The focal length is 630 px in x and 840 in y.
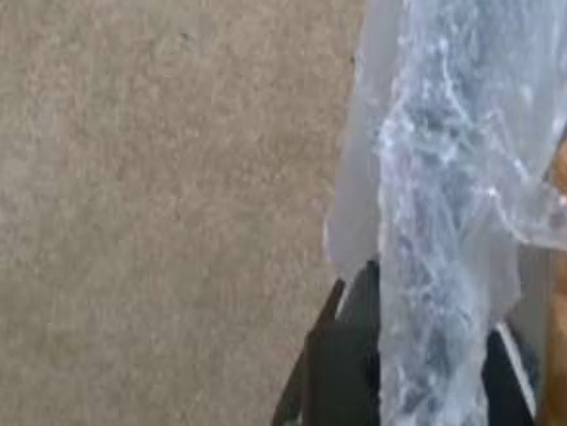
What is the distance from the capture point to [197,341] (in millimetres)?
406

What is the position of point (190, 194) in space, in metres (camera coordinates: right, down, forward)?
(-0.064, -0.009, 0.452)

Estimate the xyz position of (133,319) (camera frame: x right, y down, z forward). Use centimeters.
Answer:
(-9.4, 5.1, 40.5)

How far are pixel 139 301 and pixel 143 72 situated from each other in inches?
5.64

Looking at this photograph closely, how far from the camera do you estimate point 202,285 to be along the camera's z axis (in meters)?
0.423

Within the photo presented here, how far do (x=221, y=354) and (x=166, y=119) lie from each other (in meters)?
0.144

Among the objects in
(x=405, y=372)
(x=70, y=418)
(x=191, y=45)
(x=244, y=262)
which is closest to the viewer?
(x=405, y=372)

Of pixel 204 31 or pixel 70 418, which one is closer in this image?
pixel 70 418

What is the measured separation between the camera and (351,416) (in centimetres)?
10.8

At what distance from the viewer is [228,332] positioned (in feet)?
1.351

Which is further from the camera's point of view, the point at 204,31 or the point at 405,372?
the point at 204,31

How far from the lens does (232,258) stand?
0.435m

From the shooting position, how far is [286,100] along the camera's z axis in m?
0.503

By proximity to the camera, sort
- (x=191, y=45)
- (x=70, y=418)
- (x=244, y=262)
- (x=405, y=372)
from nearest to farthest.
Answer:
1. (x=405, y=372)
2. (x=70, y=418)
3. (x=244, y=262)
4. (x=191, y=45)

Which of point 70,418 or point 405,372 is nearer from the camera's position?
point 405,372

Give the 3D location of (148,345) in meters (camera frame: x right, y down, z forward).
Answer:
(-0.084, 0.063, 0.399)

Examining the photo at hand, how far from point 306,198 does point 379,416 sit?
360 millimetres

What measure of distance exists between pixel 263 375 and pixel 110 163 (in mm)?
155

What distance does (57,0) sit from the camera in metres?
0.504

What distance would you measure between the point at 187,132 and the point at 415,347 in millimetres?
388

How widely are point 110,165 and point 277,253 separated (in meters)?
0.124

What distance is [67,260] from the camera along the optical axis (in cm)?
41.5

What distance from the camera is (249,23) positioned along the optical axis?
530 millimetres
